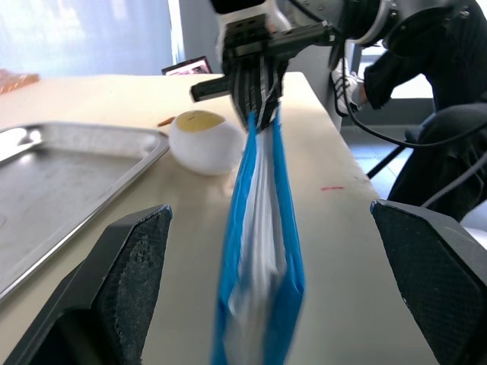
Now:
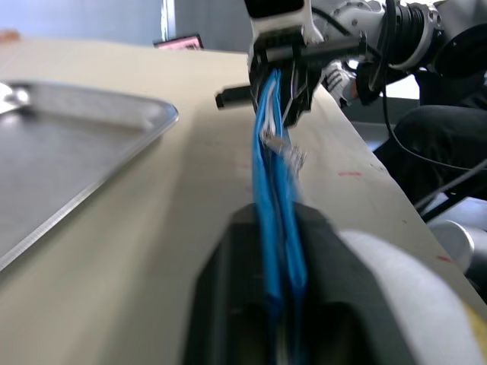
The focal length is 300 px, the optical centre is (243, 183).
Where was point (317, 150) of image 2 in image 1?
[303, 167]
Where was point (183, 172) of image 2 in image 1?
[173, 198]
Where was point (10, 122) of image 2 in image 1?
[24, 161]
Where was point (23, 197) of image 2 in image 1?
[31, 229]
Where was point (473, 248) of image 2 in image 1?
hidden
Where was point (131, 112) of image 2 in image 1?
[130, 144]
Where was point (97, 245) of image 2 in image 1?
hidden
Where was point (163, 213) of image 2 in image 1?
hidden
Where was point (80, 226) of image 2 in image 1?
[76, 254]
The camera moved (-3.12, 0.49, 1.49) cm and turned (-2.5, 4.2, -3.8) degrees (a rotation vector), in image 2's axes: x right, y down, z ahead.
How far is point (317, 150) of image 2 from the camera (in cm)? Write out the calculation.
Same point in image 1: (303, 167)
Lens distortion: small
With the camera's turn undone = (303, 167) rotated by (2.5, -4.2, 3.8) degrees = (282, 157)
Disparity in x = 282 − 317 = -35 px
Pixels from centre = 282 − 243 = 39 px
Depth = (focal length × move right − pixels from centre × move ahead) ÷ disparity = (300 × (-3.12) − 39 × 1.49) ÷ (-35) = (-936 − 58.11) ÷ (-35) = -994.11 ÷ (-35) = 28.4 cm
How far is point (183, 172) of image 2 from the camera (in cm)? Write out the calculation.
Same point in image 1: (173, 198)
Lens distortion: small
With the camera's turn undone = (173, 198) rotated by (2.5, -4.2, 3.8) degrees = (149, 180)
Disparity in x = 149 − 183 = -34 px
Pixels from centre = 149 − 243 = -94 px
Depth = (focal length × move right − pixels from centre × move ahead) ÷ disparity = (300 × (-3.12) − (-94) × 1.49) ÷ (-34) = (-936 − (-140.06)) ÷ (-34) = -795.94 ÷ (-34) = 23.4 cm
